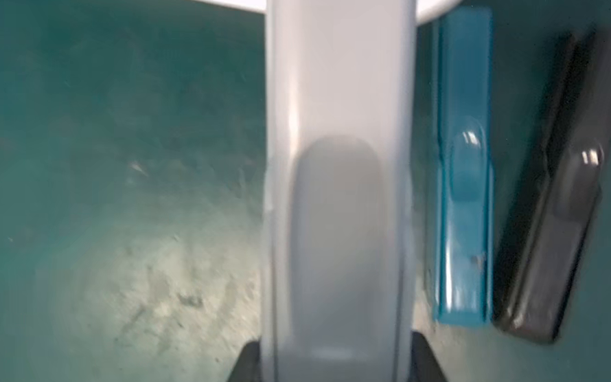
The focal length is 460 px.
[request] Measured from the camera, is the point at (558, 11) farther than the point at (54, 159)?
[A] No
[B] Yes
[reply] [A]
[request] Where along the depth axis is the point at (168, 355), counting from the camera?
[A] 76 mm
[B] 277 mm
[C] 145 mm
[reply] [B]
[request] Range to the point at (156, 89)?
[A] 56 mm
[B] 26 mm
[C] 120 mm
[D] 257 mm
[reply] [D]
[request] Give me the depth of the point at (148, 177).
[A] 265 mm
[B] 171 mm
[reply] [A]
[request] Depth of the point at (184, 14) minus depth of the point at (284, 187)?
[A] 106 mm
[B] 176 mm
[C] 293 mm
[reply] [B]
